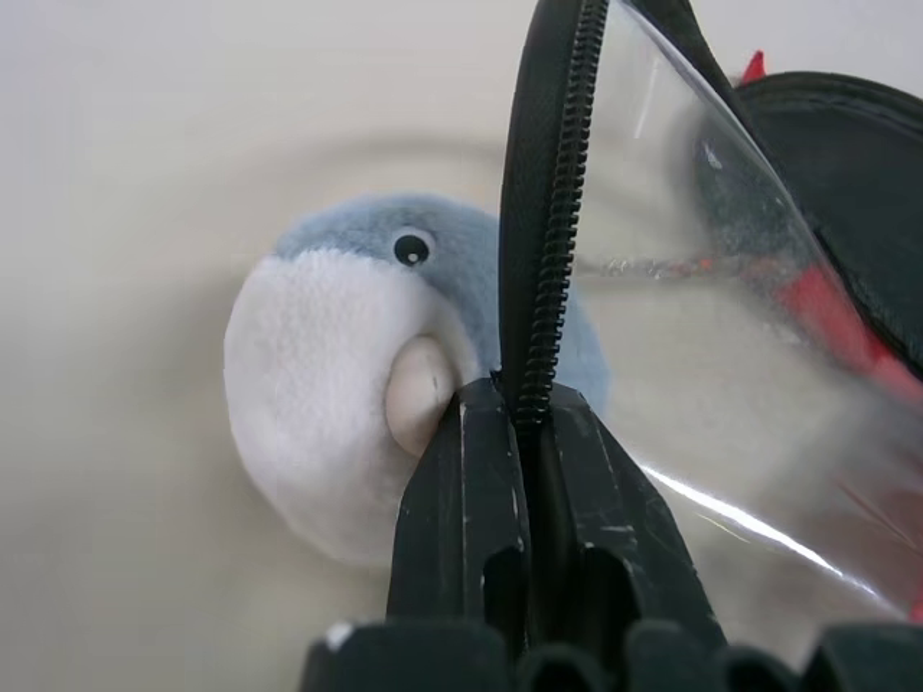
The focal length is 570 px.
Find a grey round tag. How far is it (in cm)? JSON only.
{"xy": [346, 413], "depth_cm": 9.3}
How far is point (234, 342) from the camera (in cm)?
9.7
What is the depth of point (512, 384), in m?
0.080
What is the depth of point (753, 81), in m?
0.229
